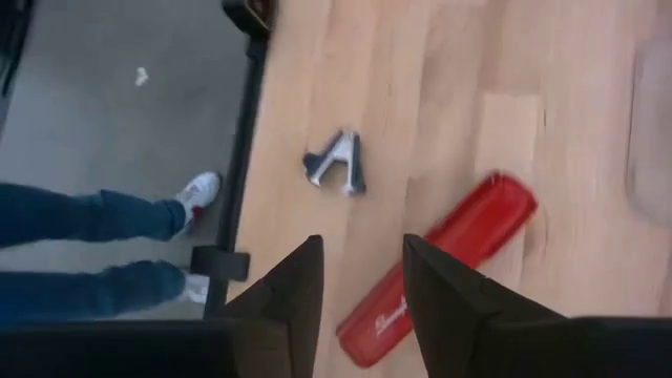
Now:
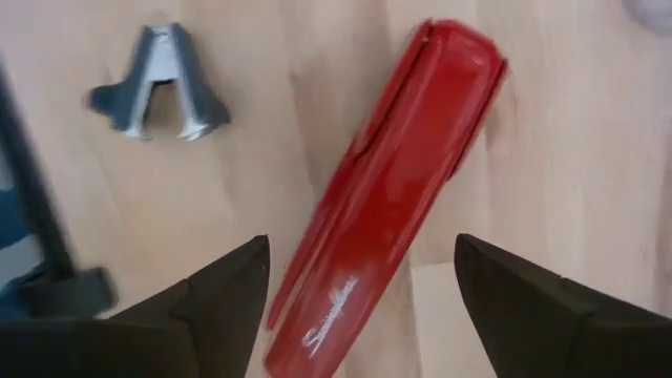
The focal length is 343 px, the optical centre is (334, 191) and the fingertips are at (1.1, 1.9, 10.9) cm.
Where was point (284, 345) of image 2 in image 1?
[362, 321]
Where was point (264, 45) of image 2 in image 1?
[399, 158]
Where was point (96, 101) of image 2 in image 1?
[305, 159]
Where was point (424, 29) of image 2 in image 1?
[494, 177]
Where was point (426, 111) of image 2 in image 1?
[482, 216]
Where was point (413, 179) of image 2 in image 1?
[464, 251]
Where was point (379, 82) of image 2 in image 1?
[460, 196]
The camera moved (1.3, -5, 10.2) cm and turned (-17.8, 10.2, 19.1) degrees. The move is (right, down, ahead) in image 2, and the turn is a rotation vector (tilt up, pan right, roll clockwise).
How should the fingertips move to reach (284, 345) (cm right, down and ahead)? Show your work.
In image 1: (362, 321)
Lens distortion: small
Without the rotation = (362, 321) rotated by (17.8, -10.2, -19.1) degrees = (323, 205)
Shift in y = 205 − 345 = -140 px
Pixels from centre = 205 − 191 = 14 px
Depth = (focal length × move down − pixels from centre × move ahead) ÷ shift = (343 × (-5) − 14 × 10.2) ÷ (-140) = (-1715 − 142.8) ÷ (-140) = -1857.8 ÷ (-140) = 13.3 cm
Right of the camera = (x − centre x) × depth ÷ focal length = (284 − 334) × 13.3 ÷ 343 = -1.9 cm
Down from the camera = (y − centre y) × depth ÷ focal length = (345 − 191) × 13.3 ÷ 343 = 6.0 cm
From the fingertips = (right, down, depth) − fingertips = (-1.9, 6.0, 13.3) − (1.1, 1.9, 10.9) = (-3.0, 4.1, 2.4) cm
Would closing now pinch that exact spot? no
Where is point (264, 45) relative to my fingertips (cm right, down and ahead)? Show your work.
In image 1: (399, 158)
Lens distortion: small
Without the rotation = (399, 158) rotated by (17.8, -10.2, -19.1) degrees = (307, 35)
Shift in x = 307 − 264 = 43 px
Pixels from centre = 307 − 334 = -27 px
Depth = (focal length × move right − pixels from centre × move ahead) ÷ shift = (343 × 1.3 − (-27) × 10.2) ÷ 43 = (445.9 − (-275.4)) ÷ 43 = 721.3 ÷ 43 = 16.8 cm
Right of the camera = (x − centre x) × depth ÷ focal length = (264 − 334) × 16.8 ÷ 343 = -3.4 cm
Down from the camera = (y − centre y) × depth ÷ focal length = (45 − 191) × 16.8 ÷ 343 = -7.2 cm
From the fingertips = (right, down, depth) − fingertips = (-3.4, -7.2, 16.8) − (1.1, 1.9, 10.9) = (-4.5, -9.1, 5.9) cm
Would closing now pinch that exact spot? no
